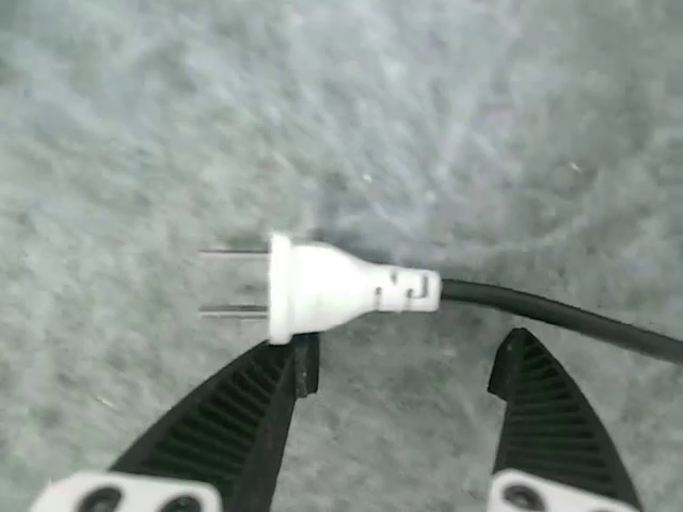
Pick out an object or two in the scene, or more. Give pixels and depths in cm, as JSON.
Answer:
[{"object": "white two-prong plug", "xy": [332, 289], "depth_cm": 9.9}]

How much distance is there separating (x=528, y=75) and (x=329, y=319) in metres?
0.066

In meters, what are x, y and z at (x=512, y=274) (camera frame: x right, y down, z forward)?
(0.039, 0.004, 0.116)

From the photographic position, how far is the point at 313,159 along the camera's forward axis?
0.340ft

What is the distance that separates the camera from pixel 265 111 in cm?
10.0

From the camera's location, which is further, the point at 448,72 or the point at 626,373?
the point at 626,373

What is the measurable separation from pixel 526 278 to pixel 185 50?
91 mm

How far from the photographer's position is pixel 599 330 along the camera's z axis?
121mm

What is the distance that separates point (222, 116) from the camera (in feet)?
0.326

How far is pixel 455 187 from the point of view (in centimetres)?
10.8

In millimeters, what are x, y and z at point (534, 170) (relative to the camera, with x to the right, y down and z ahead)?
(41, -19, 108)

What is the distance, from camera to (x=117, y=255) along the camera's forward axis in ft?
0.356

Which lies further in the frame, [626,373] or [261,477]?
[626,373]

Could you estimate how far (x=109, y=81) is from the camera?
9.6cm

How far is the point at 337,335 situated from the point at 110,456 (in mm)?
69

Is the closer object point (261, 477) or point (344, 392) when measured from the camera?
point (261, 477)

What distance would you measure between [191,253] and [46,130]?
3.8 cm

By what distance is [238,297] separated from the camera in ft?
0.373
